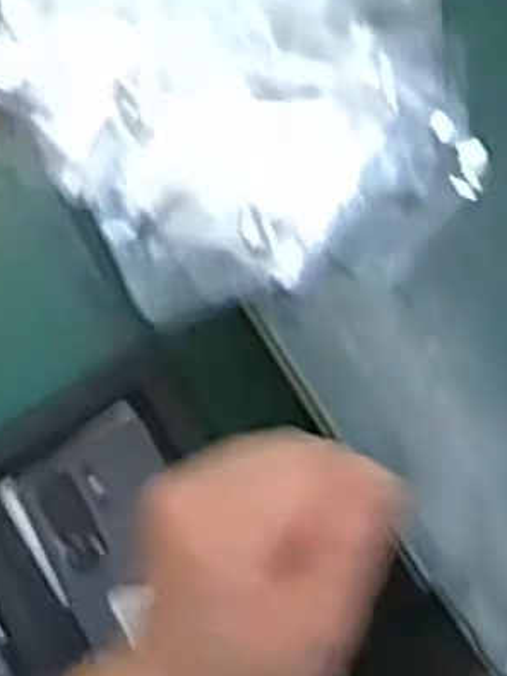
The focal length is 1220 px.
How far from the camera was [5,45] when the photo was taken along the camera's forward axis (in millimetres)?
515

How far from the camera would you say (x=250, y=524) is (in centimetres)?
37.3

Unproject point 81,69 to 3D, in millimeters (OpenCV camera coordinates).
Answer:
(-72, -113, 511)

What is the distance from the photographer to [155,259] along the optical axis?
474mm

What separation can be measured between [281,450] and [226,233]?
115 millimetres

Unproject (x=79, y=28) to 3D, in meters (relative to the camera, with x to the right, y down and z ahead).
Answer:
(-0.073, -0.130, 0.509)

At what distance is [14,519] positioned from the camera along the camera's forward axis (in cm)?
68.4

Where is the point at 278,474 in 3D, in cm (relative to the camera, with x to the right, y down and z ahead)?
(0.8, 4.1, 38.1)

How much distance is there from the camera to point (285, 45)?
19.17 inches

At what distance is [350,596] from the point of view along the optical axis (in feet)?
1.238

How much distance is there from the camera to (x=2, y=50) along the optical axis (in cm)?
51.5

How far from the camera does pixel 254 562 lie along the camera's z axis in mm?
370

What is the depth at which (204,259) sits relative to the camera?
0.470 metres

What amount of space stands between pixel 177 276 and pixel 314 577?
0.144 meters
